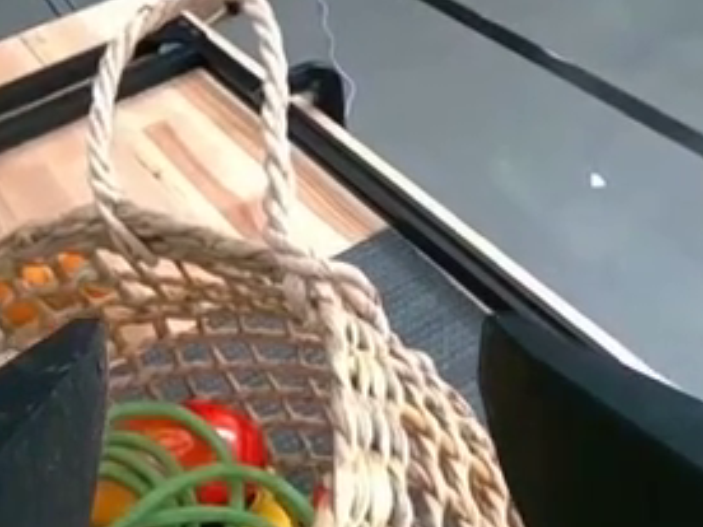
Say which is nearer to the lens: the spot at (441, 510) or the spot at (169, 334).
spot at (441, 510)
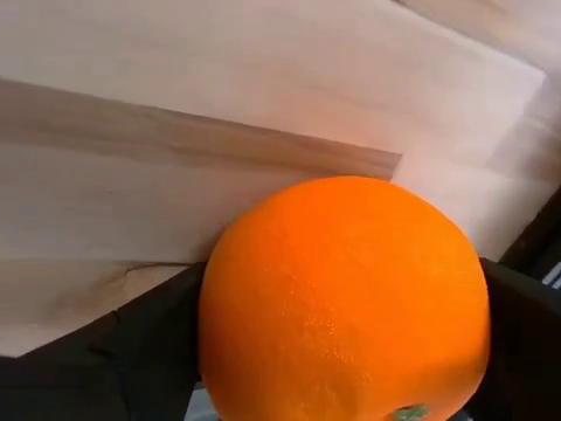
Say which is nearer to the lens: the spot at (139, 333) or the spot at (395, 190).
spot at (139, 333)
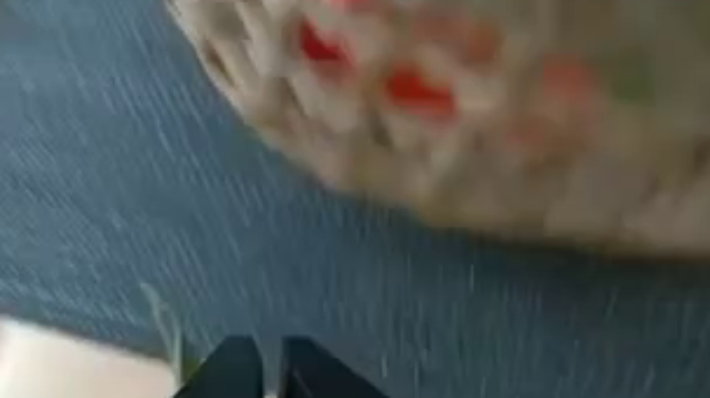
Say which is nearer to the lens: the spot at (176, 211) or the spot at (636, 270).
spot at (636, 270)
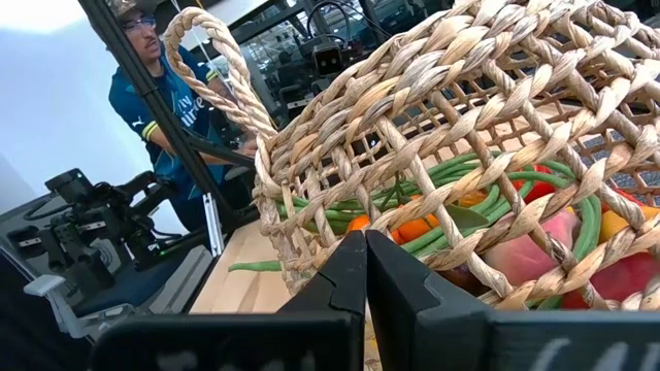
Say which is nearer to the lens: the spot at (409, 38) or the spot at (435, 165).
spot at (409, 38)
